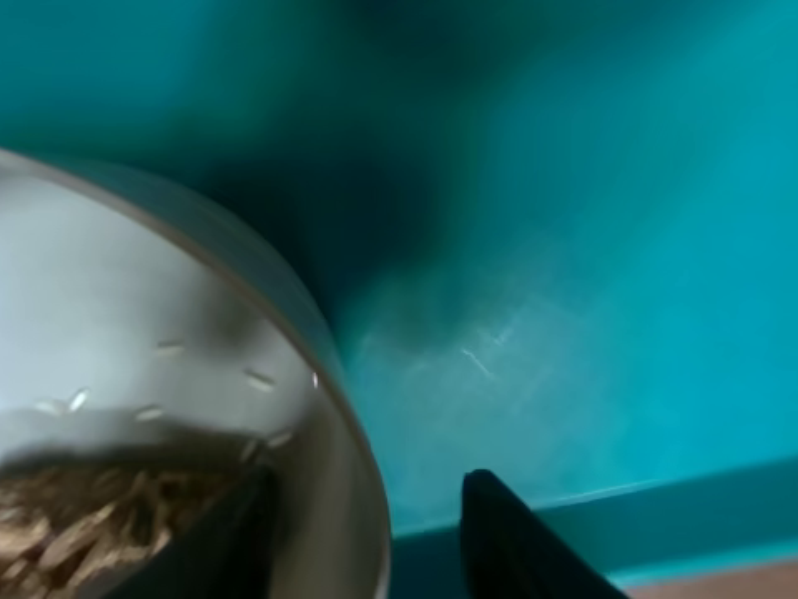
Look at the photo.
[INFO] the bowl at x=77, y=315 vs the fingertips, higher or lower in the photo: higher
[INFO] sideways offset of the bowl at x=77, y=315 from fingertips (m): left: 0.062
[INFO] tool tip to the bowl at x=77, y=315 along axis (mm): 31
